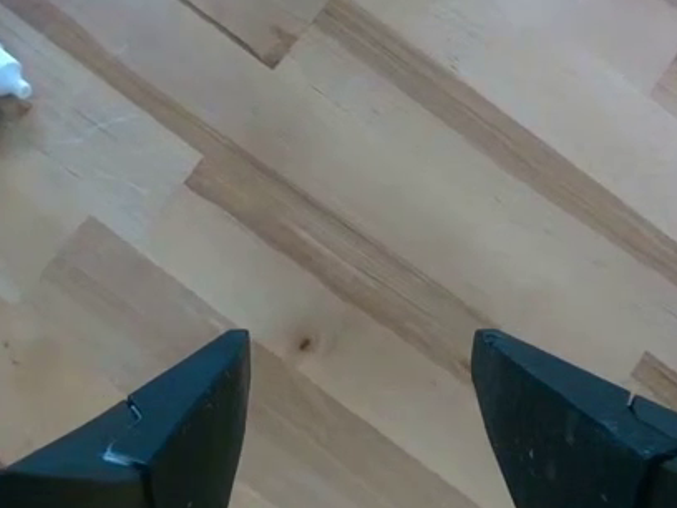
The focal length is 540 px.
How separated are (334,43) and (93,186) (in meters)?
0.109

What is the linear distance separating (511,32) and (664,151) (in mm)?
80

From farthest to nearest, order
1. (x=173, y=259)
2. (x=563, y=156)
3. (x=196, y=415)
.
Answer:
(x=563, y=156) → (x=173, y=259) → (x=196, y=415)

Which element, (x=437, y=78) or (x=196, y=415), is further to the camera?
(x=437, y=78)

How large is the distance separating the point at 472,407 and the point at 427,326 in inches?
1.38

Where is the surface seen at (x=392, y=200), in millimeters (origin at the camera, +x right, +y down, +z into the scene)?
(21, -21, 212)

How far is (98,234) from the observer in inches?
7.85

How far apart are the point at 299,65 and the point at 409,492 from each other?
0.169 m

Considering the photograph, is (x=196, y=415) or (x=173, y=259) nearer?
(x=196, y=415)

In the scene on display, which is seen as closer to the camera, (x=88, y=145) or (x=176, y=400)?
(x=176, y=400)

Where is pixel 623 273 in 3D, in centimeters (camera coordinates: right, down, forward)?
(11.4, 0.8, 21.7)

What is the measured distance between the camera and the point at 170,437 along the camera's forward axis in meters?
0.064

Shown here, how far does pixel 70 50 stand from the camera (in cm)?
20.7

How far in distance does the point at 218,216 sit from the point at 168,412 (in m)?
0.141

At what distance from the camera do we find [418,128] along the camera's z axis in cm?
21.7

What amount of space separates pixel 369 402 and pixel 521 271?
7.9 cm

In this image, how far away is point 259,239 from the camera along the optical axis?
20.5cm

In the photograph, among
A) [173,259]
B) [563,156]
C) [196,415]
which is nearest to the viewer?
[196,415]

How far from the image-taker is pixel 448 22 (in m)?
0.224

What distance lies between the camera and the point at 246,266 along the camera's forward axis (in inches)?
8.01

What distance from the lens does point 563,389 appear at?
0.077 m

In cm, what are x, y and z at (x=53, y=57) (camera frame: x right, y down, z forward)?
(-11.0, -7.6, 20.6)

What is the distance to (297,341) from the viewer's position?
0.662 feet
